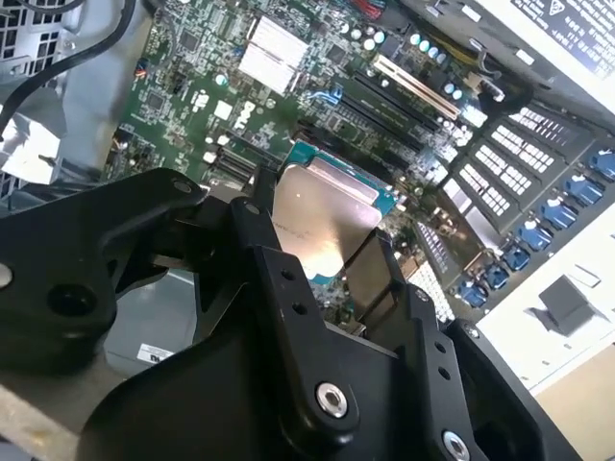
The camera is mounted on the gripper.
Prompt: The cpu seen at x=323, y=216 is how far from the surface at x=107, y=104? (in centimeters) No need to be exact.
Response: 29 cm

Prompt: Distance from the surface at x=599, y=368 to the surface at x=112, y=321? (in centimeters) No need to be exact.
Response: 242 cm

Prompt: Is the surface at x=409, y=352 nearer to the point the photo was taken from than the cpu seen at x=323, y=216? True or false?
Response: true

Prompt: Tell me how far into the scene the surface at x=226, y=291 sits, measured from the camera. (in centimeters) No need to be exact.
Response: 9 cm

